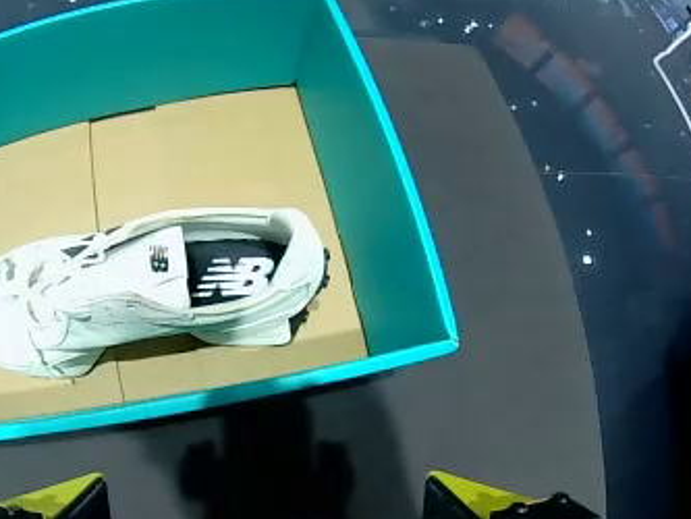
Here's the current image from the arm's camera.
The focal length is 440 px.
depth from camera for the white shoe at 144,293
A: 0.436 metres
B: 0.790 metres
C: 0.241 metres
C
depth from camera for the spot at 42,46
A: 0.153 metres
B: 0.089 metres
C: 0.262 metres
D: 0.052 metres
C
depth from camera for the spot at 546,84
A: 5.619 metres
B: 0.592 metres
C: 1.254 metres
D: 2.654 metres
B
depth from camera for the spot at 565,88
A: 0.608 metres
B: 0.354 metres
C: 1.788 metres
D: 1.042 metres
A
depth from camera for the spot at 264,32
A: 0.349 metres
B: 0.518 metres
A
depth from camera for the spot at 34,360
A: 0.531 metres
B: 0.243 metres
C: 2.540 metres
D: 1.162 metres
B
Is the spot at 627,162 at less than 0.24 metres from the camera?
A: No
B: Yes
A
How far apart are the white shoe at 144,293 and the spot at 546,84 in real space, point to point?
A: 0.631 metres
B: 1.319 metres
A
